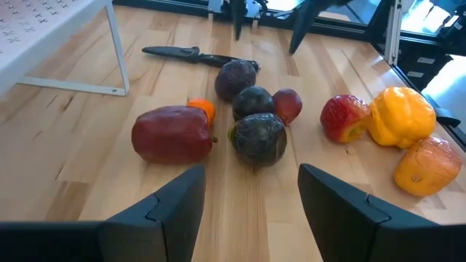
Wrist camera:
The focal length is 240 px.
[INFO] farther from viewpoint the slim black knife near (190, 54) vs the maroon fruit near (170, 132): the slim black knife
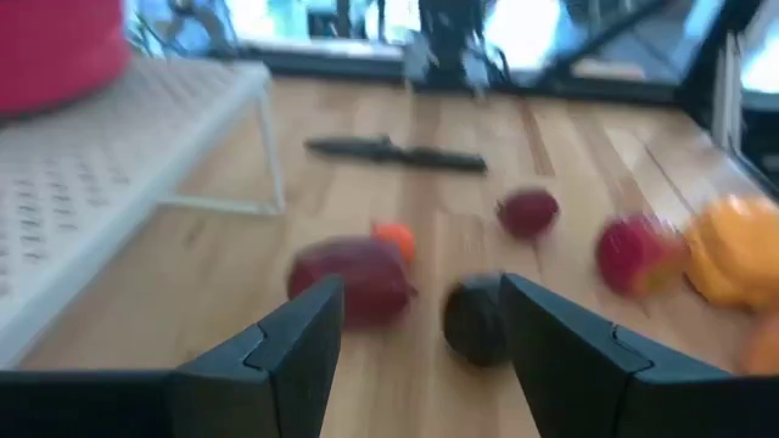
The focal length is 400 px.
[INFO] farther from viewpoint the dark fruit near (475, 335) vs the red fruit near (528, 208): the red fruit
